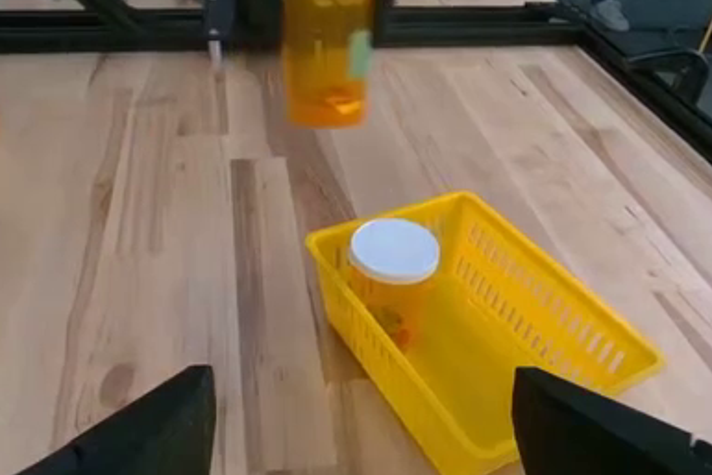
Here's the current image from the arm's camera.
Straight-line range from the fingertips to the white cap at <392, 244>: 20.4 cm.
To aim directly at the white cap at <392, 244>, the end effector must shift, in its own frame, down.
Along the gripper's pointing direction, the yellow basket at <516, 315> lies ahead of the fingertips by 22.1 cm.
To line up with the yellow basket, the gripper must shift right.
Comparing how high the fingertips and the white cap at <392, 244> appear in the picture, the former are lower.
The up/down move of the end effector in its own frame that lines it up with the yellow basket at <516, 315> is 8.0 cm down.
